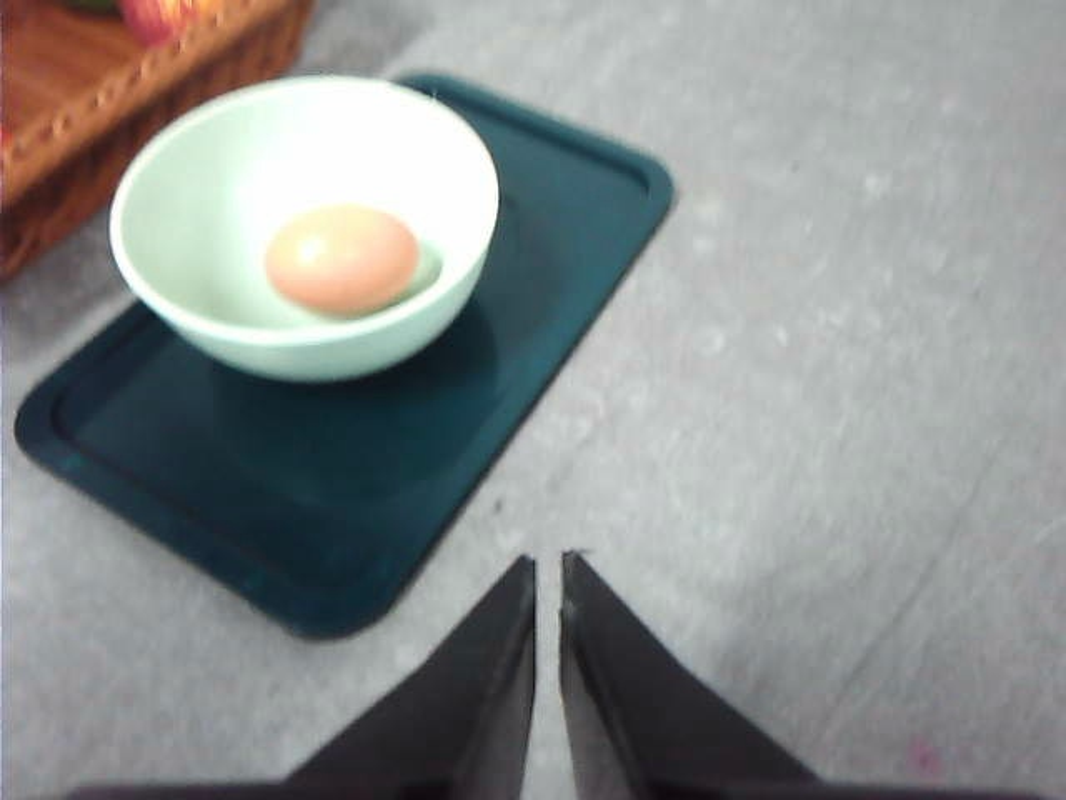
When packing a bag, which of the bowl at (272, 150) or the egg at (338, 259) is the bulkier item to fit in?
the bowl
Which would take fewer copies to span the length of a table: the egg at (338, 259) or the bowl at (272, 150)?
the bowl
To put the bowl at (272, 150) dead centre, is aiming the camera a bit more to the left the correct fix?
yes
